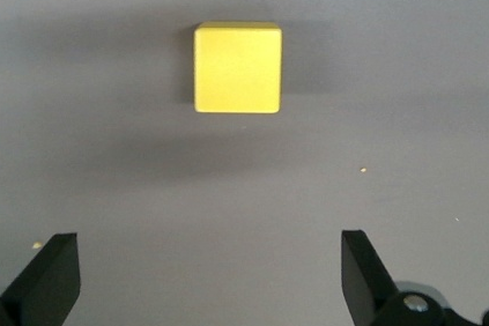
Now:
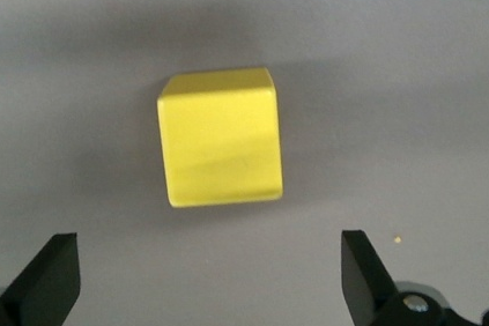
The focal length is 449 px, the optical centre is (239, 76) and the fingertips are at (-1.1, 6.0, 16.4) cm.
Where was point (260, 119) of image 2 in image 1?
[268, 51]
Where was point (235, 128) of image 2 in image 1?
[249, 56]
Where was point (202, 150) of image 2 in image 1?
[225, 69]
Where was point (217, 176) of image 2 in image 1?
[233, 90]
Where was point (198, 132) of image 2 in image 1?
[222, 56]
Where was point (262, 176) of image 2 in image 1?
[266, 93]
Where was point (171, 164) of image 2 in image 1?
[201, 78]
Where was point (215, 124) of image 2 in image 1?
[235, 51]
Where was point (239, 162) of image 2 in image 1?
[250, 81]
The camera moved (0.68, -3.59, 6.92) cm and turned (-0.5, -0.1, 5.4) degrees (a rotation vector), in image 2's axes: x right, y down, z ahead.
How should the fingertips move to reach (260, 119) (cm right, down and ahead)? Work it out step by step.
In image 1: (268, 51)
Lens distortion: small
Corrected for the turn = (268, 51) rotated by (0.5, 0.1, -5.4) degrees = (266, 44)
Parallax in y = 44 - 119 = -75 px
Pixels from centre = 44 - 76 = -32 px
Depth = (focal length × move down - pixels from centre × move ahead) / parallax = (449 × (-3.59) - (-32) × 6.92) / (-75) = (-1611.91 - (-221.44)) / (-75) = -1390.47 / (-75) = 18.5 cm
Right of the camera = (x - centre x) × depth / focal length = (260 - 239) × 18.5 / 449 = 0.9 cm
Down from the camera = (y - centre y) × depth / focal length = (119 - 76) × 18.5 / 449 = 1.8 cm
Offset = (right, down, depth) - fingertips = (0.9, 1.8, 18.5) - (-1.1, 6.0, 16.4) = (2.0, -4.2, 2.1) cm
If I closed now, would that point be between the fingertips? no
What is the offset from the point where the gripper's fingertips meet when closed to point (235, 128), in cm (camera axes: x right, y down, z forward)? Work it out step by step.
In image 1: (249, 56)
Lens distortion: small
Corrected for the turn = (249, 56) rotated by (0.5, 0.1, -5.4) degrees = (248, 51)
Parallax in y = 51 - 128 = -77 px
Pixels from centre = 51 - 76 = -25 px
Depth = (focal length × move down - pixels from centre × move ahead) / parallax = (449 × (-3.59) - (-25) × 6.92) / (-77) = (-1611.91 - (-173)) / (-77) = -1438.91 / (-77) = 18.7 cm
Right of the camera = (x - centre x) × depth / focal length = (235 - 239) × 18.7 / 449 = -0.2 cm
Down from the camera = (y - centre y) × depth / focal length = (128 - 76) × 18.7 / 449 = 2.2 cm
Offset = (right, down, depth) - fingertips = (-0.2, 2.2, 18.7) - (-1.1, 6.0, 16.4) = (0.9, -3.8, 2.3) cm
If I closed now, would that point be between the fingertips? no
